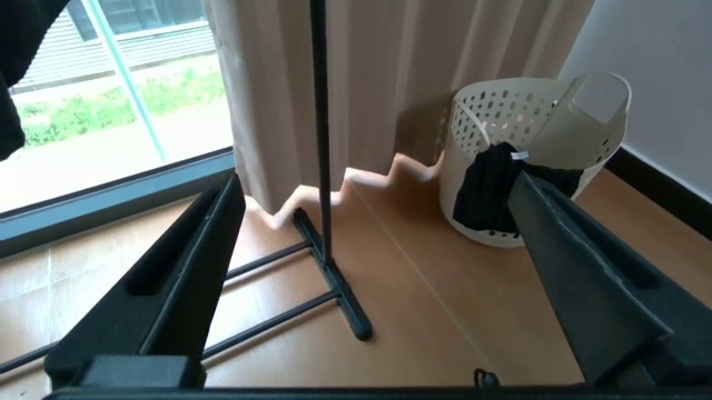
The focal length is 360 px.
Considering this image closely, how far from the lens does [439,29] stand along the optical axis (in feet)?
2.851

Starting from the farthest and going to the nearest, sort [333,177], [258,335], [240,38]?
[333,177] > [258,335] > [240,38]

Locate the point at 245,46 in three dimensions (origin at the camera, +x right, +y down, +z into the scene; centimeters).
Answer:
(-19.7, -28.5, 67.8)

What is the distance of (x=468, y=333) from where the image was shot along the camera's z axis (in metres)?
0.815

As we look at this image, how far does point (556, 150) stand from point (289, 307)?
82.8 cm

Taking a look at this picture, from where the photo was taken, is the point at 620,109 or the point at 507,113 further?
the point at 507,113

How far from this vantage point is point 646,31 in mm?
1016

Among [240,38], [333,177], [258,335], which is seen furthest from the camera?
[333,177]

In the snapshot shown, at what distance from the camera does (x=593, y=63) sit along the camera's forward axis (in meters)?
1.170

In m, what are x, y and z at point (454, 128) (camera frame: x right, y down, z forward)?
(0.237, -0.162, 0.832)

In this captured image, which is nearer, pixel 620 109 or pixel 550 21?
pixel 620 109

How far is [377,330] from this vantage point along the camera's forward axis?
2.674 feet

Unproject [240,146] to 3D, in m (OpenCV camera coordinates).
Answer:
(-0.260, -0.125, 0.861)

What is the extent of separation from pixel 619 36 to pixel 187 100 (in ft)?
4.122

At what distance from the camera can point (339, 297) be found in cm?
84.5

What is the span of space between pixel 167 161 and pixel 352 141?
52.1 cm

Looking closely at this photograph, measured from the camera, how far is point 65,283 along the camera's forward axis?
0.859 m

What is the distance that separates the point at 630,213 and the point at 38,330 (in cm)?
157.5

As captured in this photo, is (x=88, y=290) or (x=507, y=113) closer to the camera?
(x=88, y=290)

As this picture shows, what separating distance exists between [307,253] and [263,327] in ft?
0.716

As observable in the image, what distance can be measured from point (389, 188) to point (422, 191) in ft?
0.326

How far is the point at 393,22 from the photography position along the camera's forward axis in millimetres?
788

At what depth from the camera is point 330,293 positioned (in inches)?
33.44
